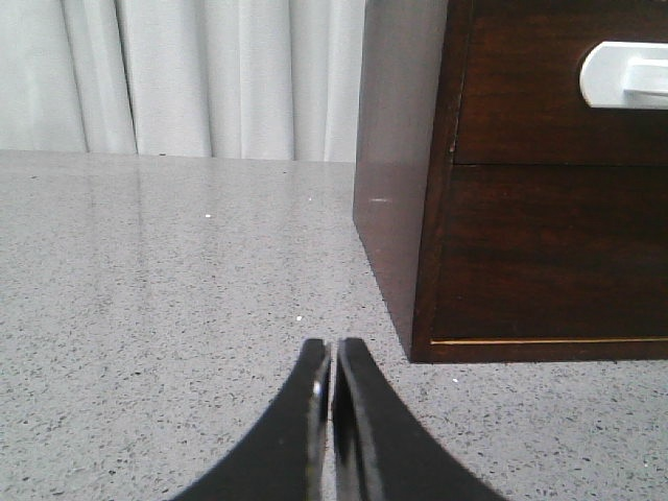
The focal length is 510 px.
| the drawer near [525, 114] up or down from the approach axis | up |
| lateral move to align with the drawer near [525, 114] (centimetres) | right by 9.4 |
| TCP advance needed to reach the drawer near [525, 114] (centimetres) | 15.3 |
